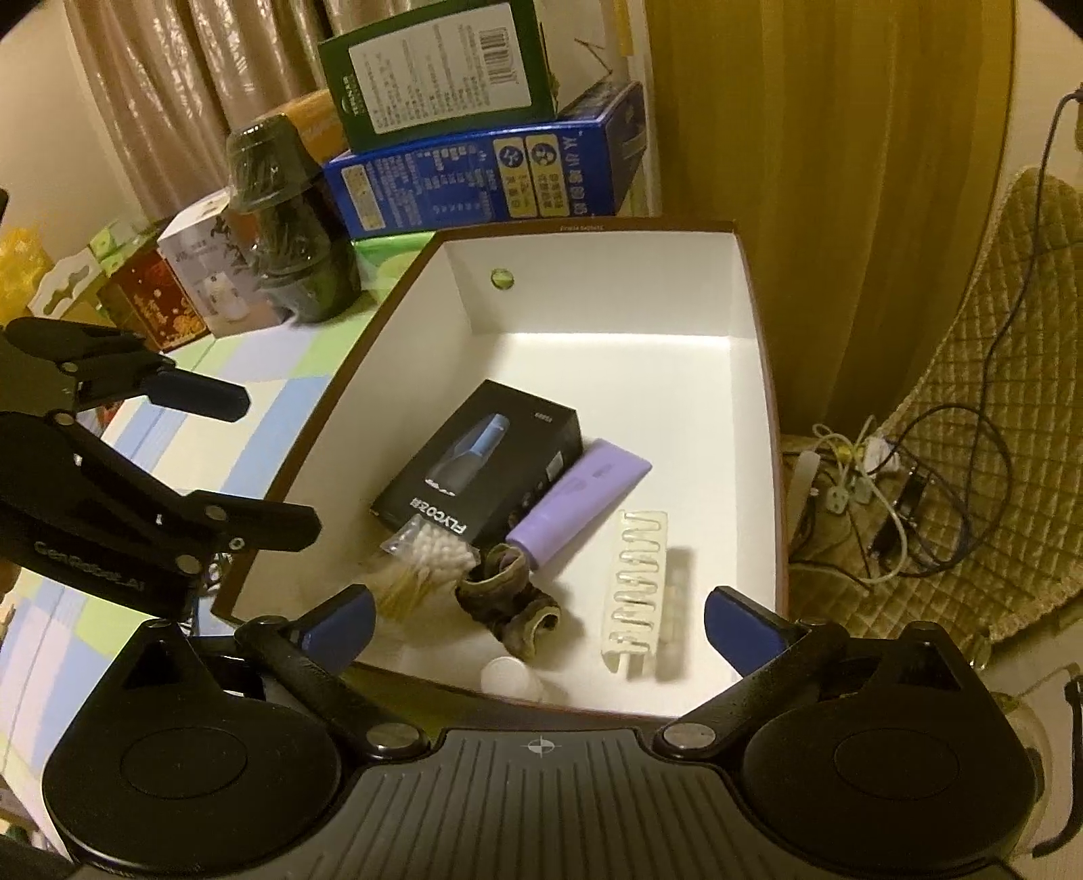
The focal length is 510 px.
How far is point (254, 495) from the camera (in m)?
0.40
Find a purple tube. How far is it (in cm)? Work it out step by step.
Pixel: (607, 472)
Edge pixels: (556, 482), (592, 518)
Size in the image = √((592 − 556)² + (518 − 482)²) = 51 px
Actual size ≈ 3.3 cm
Depth = focal length × actual size / size in the image = 510 × 3.3 / 51 = 33.0 cm
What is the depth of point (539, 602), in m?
0.26
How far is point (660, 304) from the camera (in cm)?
40.2
